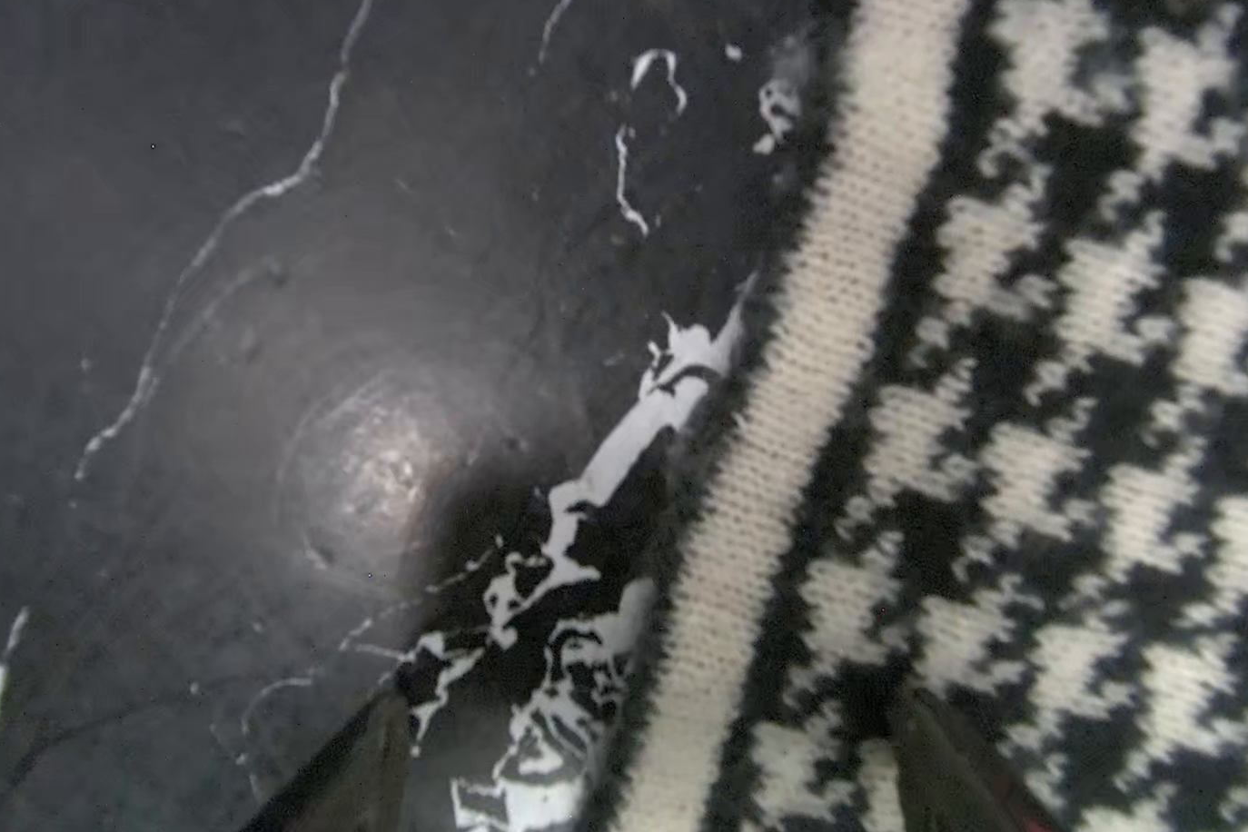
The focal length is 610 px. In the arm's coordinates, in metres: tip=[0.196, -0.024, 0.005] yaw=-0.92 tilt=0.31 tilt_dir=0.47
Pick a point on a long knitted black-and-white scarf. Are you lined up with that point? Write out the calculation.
Long knitted black-and-white scarf: at (1172, 411)
Where the gripper would land: (658, 723)
Gap right in the picture ≈ 0.074 m
Gap up in the picture ≈ 0.046 m
Picture right, in the arm's axes = (cos(yaw), sin(yaw)) = (cos(-0.92), sin(-0.92)) = (0.606, -0.796)
Picture up, in the arm's axes = (-sin(yaw), cos(yaw)) = (0.796, 0.606)
Move = gap right × picture right + gap up × picture up = 0.074 × (0.606, -0.796) + 0.046 × (0.796, 0.606) = (0.081, -0.031) m
Target = tip + move = (0.196, -0.024) + (0.081, -0.031) = (0.277, -0.055) m
Length of the move = √(0.081² + (-0.031)²) = 0.087 m
Lined up (within 0.02 m)? 0.087 ≥ 0.02, so no
